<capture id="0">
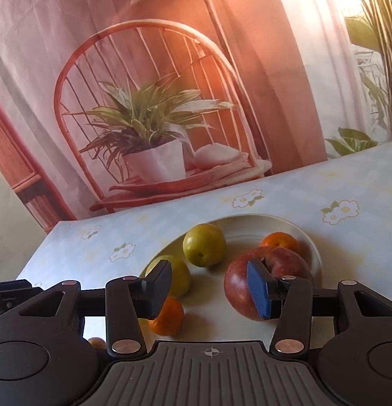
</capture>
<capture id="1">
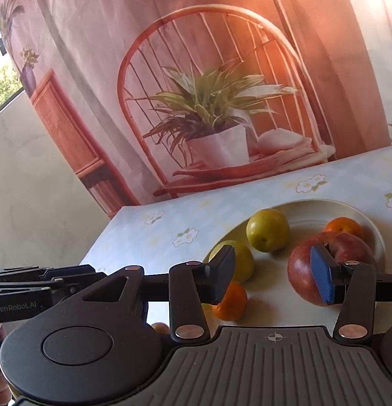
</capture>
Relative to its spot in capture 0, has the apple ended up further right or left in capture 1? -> right
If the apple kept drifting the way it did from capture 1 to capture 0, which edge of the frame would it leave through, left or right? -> left
